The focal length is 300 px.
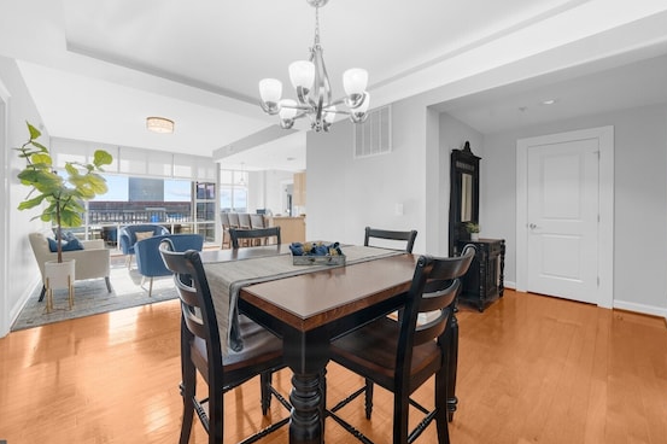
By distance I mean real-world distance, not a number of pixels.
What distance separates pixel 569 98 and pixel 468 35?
145 cm

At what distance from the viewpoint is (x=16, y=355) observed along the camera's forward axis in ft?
7.22

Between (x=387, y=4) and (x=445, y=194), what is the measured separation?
211 centimetres

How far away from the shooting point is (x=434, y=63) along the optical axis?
9.16 feet

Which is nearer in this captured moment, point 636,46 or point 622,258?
point 636,46

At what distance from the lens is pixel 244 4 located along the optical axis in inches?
76.5

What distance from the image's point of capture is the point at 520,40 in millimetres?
2362

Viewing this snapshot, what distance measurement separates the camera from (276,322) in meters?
1.12

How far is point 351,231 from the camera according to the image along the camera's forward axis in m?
3.68

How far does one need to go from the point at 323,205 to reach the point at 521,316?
8.27ft

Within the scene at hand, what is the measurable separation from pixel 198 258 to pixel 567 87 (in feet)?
11.2

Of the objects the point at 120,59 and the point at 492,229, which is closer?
the point at 120,59

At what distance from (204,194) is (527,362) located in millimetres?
8074

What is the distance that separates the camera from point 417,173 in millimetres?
2995

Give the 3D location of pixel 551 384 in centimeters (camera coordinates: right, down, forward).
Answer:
(142, 106, 210)

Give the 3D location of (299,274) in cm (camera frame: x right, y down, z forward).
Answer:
(-16, 24, 139)

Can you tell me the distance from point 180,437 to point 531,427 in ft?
5.84

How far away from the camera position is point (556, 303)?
147 inches

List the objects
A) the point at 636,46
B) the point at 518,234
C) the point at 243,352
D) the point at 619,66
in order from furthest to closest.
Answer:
1. the point at 518,234
2. the point at 619,66
3. the point at 636,46
4. the point at 243,352

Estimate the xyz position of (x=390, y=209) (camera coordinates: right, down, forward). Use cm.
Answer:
(59, -15, 325)

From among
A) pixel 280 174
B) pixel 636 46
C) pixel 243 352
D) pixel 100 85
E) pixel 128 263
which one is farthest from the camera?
pixel 280 174

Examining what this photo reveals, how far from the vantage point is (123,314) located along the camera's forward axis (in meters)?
3.07

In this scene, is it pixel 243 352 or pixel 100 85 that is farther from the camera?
pixel 100 85
